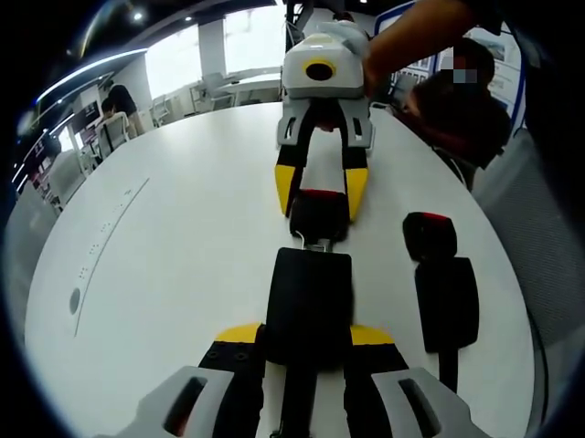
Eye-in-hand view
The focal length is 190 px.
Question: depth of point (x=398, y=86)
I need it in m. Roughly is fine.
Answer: 1.16 m.

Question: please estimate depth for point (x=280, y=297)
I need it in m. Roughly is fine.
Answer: 0.11 m.

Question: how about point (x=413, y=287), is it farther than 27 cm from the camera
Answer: No.

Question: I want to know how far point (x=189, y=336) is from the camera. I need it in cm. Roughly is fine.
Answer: 12 cm.

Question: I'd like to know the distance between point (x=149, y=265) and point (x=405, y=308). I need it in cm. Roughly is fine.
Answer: 25 cm.

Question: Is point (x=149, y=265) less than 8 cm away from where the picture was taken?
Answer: No.

